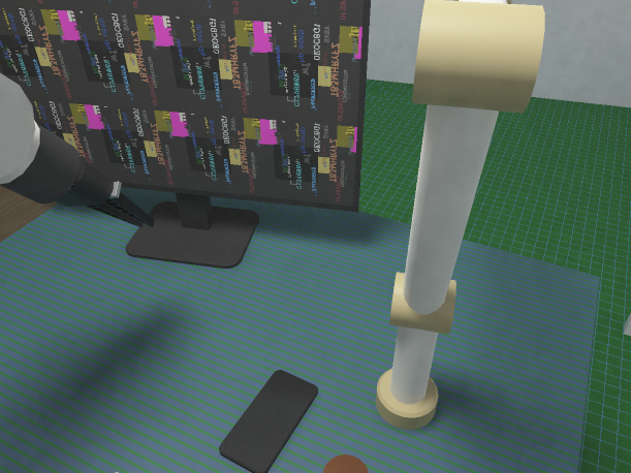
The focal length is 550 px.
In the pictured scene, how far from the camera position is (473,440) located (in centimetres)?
70.7

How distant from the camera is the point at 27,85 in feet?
2.948

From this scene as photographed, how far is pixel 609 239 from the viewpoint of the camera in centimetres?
214.5

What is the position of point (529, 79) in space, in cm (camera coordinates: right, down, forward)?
(11.9, -8.8, 30.4)

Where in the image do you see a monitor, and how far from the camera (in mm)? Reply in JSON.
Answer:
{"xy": [196, 96], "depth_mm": 854}

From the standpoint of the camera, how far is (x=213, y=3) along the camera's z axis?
0.759 m

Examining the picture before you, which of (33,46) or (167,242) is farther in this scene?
(167,242)

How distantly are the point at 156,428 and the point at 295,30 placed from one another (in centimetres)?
57.3

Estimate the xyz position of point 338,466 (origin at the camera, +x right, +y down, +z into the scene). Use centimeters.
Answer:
(1.5, 14.9, 35.3)

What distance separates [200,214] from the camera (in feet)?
3.334

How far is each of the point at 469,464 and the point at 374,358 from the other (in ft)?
0.639

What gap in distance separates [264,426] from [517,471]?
0.321 meters

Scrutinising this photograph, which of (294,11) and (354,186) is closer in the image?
(294,11)

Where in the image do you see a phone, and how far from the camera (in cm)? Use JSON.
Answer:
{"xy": [269, 422], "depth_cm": 71.8}

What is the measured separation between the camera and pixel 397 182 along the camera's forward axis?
246.9 centimetres

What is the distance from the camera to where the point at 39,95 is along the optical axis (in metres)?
0.907

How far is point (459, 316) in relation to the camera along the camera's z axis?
34.50 inches

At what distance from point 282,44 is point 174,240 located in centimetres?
42.6

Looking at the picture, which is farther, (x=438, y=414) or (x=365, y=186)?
(x=365, y=186)
